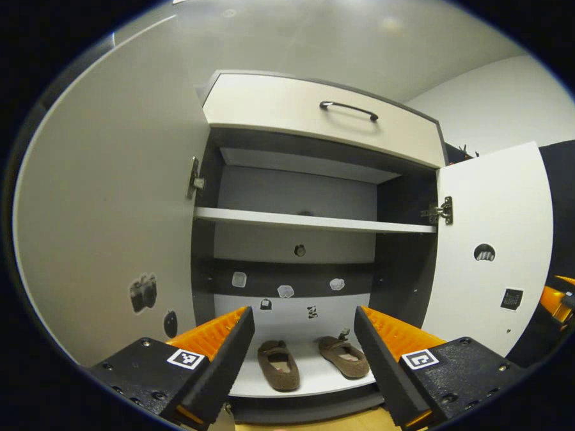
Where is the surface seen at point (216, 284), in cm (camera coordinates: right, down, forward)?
(-20.2, 21.5, 51.8)

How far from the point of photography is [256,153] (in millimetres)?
416

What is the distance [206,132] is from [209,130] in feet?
0.056

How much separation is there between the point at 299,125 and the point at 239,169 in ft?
0.933

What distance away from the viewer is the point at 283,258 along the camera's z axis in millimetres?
552

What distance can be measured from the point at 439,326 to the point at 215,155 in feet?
2.052

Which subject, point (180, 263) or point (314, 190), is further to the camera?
point (314, 190)

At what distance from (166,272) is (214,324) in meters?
0.114

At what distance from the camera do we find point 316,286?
56.5cm

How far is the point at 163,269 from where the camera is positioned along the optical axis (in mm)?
179

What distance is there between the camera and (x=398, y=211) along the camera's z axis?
50.2 cm

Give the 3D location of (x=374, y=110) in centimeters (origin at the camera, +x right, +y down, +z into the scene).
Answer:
(17.1, -24.6, 33.9)

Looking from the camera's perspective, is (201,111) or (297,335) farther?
(297,335)

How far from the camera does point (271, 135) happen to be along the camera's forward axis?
31.4 cm

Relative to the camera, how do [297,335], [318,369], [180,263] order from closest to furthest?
[180,263]
[318,369]
[297,335]

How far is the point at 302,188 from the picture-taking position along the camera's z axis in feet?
1.882

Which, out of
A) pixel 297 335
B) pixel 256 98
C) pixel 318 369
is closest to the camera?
pixel 256 98

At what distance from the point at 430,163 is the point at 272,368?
2.134 feet

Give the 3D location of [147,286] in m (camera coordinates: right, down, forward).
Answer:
(-0.126, 0.069, 0.140)

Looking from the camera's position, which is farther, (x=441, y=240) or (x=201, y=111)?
(x=441, y=240)

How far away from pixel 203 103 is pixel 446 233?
1.768 ft

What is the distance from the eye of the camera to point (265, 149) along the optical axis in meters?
0.375

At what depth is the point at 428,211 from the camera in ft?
1.257
